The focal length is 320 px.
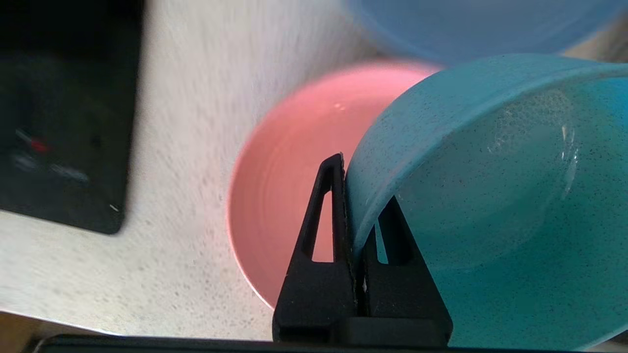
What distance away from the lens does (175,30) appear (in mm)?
209

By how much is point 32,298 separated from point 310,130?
27.8 cm

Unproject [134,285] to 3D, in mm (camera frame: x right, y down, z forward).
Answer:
(-155, 90, 270)

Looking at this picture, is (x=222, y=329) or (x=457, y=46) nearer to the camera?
(x=457, y=46)

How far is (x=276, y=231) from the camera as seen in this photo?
0.242 meters

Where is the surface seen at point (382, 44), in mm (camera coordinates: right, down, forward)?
(44, -89, 209)

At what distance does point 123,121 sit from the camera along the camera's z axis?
226 mm

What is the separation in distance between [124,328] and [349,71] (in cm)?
28.7

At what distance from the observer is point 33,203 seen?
24.5 centimetres

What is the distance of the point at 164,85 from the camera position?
0.219 meters

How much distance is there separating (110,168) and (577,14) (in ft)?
1.105

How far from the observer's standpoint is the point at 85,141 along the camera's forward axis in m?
0.230

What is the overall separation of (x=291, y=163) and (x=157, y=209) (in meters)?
0.113

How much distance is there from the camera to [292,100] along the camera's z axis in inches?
8.68

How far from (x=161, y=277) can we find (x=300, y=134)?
0.171 metres

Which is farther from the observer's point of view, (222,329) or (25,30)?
(222,329)

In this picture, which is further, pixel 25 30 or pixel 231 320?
pixel 231 320

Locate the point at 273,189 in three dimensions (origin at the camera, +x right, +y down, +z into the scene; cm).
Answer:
(-3.1, 0.7, 23.5)

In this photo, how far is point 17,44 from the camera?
0.210 metres

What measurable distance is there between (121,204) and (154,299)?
3.55 inches

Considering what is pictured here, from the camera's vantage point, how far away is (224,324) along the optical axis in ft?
0.924
